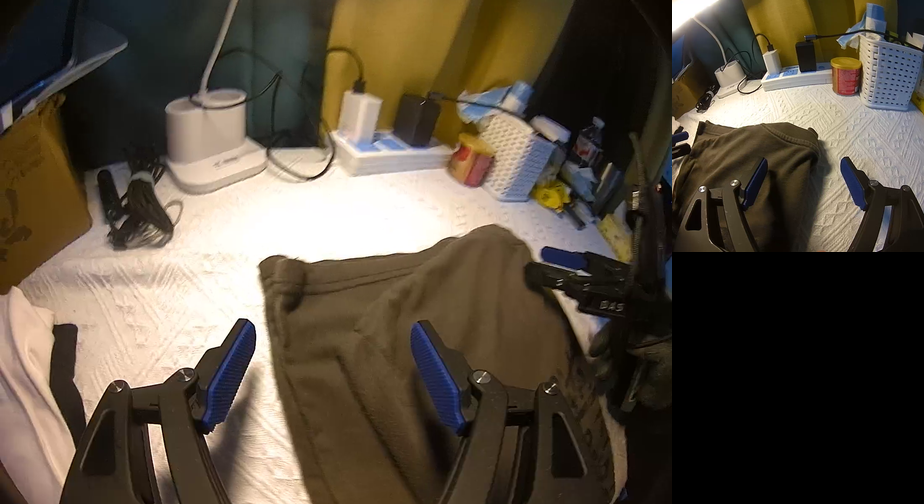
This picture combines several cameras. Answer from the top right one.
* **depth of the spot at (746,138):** 0.146 m
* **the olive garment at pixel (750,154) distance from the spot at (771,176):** 0.039 m
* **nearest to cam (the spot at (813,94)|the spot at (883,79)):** the spot at (883,79)
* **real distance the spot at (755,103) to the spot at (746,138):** 0.124 m
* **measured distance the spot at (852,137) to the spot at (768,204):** 0.130 m
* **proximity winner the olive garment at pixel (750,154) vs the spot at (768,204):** the spot at (768,204)
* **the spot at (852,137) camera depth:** 0.151 m
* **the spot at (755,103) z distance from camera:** 0.249 m
